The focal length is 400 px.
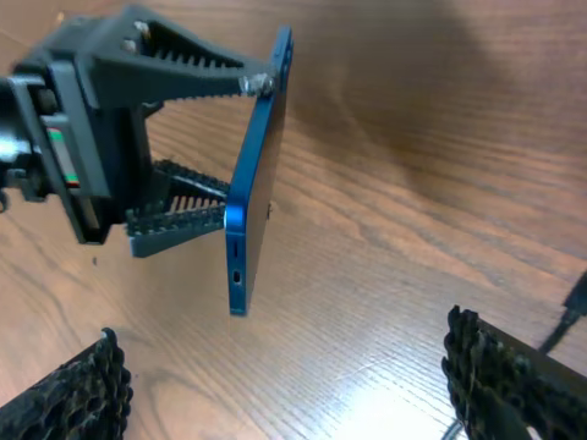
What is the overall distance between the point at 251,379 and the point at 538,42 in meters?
0.325

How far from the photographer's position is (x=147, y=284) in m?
0.438

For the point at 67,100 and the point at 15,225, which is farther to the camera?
the point at 15,225

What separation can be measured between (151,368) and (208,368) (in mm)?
86

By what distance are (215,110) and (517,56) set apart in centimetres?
28.3

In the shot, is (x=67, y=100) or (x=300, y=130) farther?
(x=300, y=130)

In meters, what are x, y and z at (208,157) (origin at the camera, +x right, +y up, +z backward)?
(-0.091, 0.067, -0.420)

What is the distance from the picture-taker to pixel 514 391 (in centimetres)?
7.1

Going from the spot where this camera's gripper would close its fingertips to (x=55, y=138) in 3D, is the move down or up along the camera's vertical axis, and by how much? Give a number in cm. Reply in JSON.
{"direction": "up", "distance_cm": 6.8}

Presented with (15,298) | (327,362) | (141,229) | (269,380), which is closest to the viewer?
(141,229)

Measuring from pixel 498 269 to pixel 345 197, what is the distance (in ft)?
0.390

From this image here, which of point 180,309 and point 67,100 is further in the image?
point 180,309

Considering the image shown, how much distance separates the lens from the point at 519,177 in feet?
0.828

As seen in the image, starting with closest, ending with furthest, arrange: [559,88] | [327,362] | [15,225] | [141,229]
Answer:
[141,229] < [559,88] < [327,362] < [15,225]

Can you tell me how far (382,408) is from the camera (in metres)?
0.271

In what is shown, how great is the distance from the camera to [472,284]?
255 mm

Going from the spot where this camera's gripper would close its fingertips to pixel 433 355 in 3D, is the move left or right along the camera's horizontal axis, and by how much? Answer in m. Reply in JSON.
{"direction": "right", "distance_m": 0.095}

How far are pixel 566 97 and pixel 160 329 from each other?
39.5cm

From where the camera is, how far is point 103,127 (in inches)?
6.58

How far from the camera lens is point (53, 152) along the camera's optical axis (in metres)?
0.164

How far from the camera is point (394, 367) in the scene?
272 millimetres

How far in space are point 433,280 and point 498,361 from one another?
20.2 cm

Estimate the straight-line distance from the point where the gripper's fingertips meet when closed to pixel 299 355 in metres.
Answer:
0.231

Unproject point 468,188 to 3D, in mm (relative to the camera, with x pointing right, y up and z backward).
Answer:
(115, 21, -267)

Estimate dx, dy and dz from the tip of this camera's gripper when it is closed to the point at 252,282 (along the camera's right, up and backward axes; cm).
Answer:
(-1.2, 0.9, -6.8)

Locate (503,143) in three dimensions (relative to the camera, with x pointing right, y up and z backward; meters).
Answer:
(0.134, 0.049, -0.261)

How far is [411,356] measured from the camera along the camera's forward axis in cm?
26.7
